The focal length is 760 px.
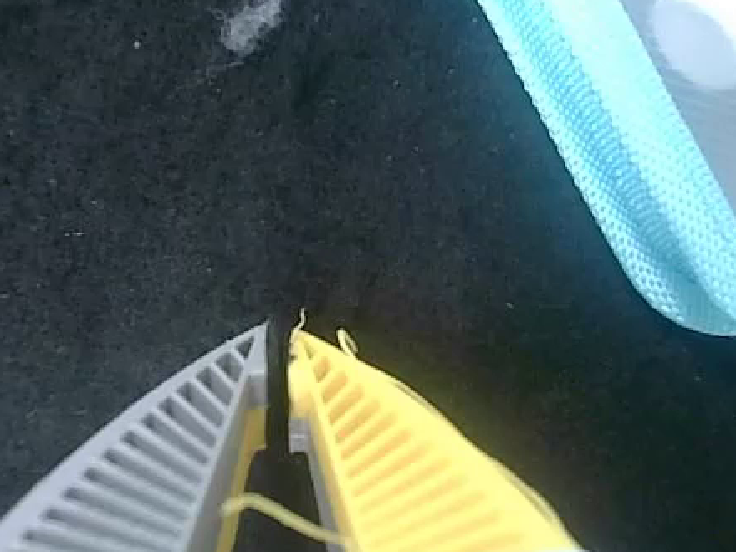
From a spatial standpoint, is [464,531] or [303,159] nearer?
[464,531]

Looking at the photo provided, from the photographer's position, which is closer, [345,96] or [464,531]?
[464,531]

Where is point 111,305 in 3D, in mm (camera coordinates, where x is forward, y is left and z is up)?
(148, 50, -6)

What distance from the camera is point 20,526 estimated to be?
9.0 centimetres

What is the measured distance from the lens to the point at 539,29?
15.0cm

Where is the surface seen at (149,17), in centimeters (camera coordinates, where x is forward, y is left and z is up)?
(14.7, 4.3, 5.1)

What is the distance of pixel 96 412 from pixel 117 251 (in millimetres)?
31

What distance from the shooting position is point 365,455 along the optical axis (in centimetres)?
10.6

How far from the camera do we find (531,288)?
0.498 ft

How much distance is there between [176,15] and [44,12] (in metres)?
0.03

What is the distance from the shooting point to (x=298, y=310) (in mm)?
151

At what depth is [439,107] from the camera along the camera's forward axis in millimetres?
151

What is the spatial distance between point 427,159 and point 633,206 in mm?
42

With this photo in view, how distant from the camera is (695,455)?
15.5cm

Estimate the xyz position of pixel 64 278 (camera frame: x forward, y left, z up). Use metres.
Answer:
(0.148, 0.059, 0.000)

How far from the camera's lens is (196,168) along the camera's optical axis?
0.15m

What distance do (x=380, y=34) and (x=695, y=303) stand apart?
0.272 ft

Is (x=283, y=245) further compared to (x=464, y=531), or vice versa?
(x=283, y=245)

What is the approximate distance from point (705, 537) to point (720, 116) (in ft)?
0.28

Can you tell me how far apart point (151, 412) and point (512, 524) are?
54 millimetres

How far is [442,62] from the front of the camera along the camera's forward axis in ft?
0.50
